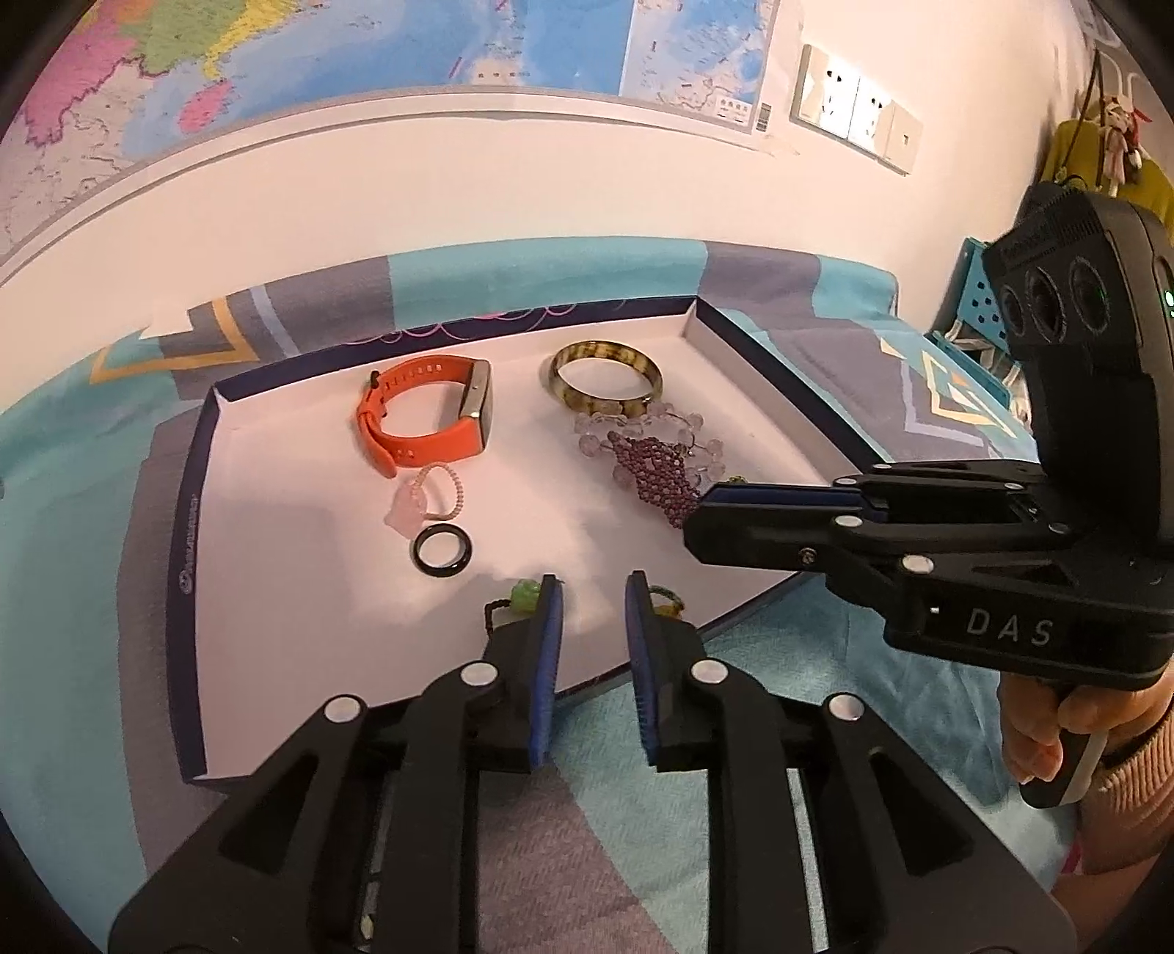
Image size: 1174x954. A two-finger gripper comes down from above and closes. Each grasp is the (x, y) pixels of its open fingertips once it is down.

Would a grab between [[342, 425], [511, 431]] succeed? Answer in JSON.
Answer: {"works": true}

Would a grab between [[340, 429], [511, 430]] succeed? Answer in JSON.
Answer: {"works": true}

